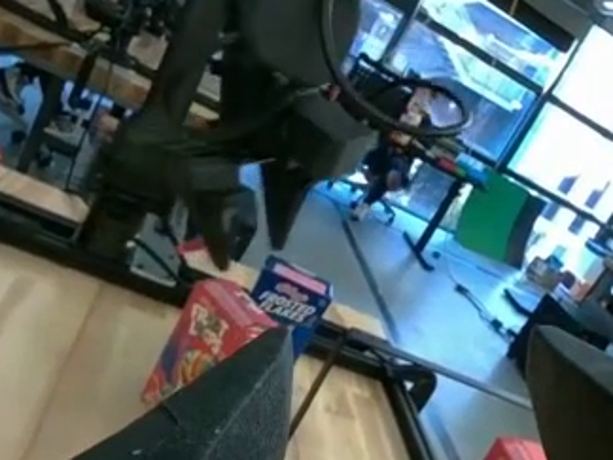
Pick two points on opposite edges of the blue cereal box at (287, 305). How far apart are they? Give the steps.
Physical span: about 7.0 cm
Edges: (254, 289), (318, 321)
Apparent span = sqrt((318 - 254)^2 + (321 - 289)^2) = 72 px
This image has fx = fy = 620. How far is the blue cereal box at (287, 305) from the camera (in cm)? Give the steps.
Distance from the camera = focal length * physical span / apparent span = 620 * 7.0 / 72 = 60.3 cm
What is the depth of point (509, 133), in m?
4.95
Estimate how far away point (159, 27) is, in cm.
181.9
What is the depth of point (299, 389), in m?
0.66
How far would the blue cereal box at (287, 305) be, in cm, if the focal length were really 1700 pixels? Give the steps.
Distance from the camera = focal length * physical span / apparent span = 1700 * 7.0 / 72 = 165.3 cm
